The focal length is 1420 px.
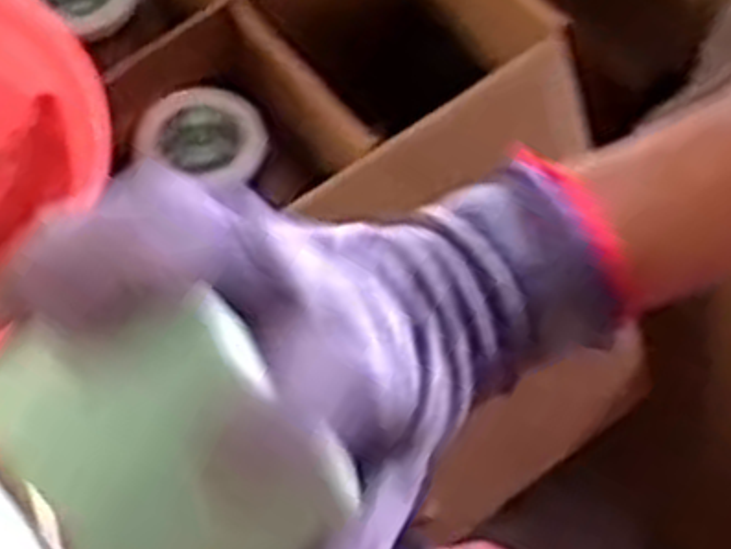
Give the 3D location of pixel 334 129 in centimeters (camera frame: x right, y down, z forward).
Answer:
(-1.5, -6.9, 67.6)

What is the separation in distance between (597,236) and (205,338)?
13.6 cm

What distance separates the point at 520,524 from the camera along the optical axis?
0.830 metres

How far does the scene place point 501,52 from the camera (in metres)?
0.749

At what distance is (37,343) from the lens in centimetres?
31.1

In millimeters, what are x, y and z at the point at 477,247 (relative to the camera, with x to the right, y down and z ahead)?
(31, -8, 401)

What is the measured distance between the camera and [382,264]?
373 millimetres

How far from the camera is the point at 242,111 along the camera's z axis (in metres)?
0.652

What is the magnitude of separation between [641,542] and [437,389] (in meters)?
0.480

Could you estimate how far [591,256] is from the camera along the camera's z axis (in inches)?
15.70

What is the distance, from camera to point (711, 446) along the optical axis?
2.609 ft

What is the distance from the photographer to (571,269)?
39.9 centimetres

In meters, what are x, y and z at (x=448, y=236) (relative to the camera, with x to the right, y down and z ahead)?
(0.023, -0.011, 0.400)

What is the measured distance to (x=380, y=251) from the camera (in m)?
0.378
